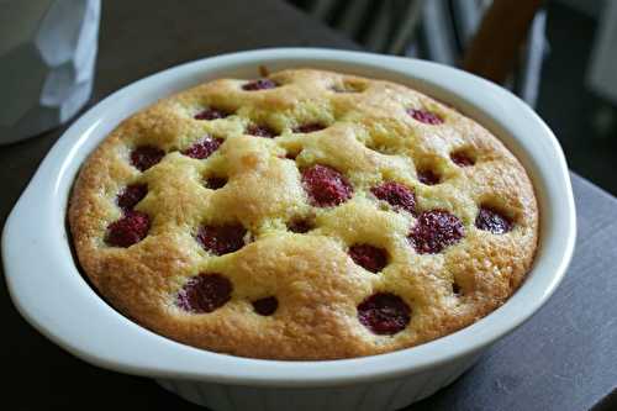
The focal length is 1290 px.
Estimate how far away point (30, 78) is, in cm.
66.4
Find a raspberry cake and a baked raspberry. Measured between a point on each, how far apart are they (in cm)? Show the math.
Raspberry cake: pixel (302, 217), depth ≈ 57.2 cm
Baked raspberry: pixel (205, 293), depth ≈ 54.6 cm
Gap across the image ≈ 5.2 cm
Depth gap = 57.2 − 54.6 = 2.6 cm
Straight-line distance = √(gap across the image² + depth gap²) = √(5.2² + 2.6²) = 5.8 cm
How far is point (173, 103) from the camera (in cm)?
64.0
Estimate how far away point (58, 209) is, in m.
0.578
